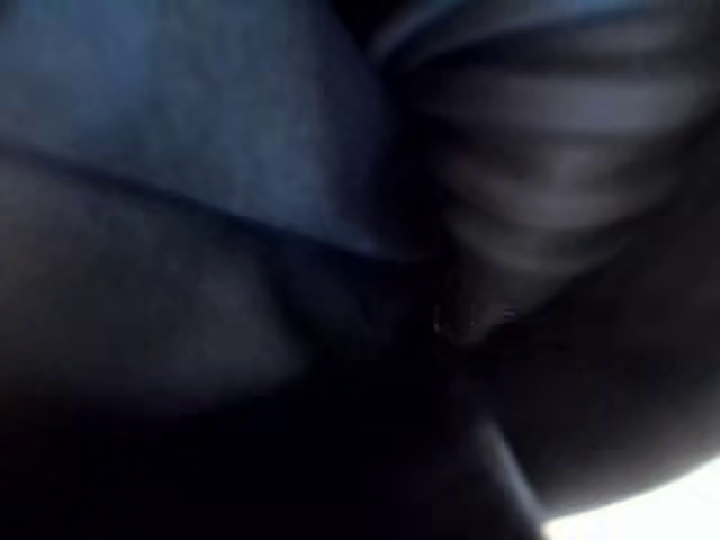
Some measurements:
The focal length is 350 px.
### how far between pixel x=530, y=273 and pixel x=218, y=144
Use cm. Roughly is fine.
about 7 cm

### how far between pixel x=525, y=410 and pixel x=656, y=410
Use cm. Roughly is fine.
about 2 cm

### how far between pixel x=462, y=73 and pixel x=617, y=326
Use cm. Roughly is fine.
about 6 cm

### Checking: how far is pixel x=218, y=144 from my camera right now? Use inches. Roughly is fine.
about 3 in

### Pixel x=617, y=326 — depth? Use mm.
about 70 mm

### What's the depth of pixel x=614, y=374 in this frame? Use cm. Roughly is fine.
about 7 cm

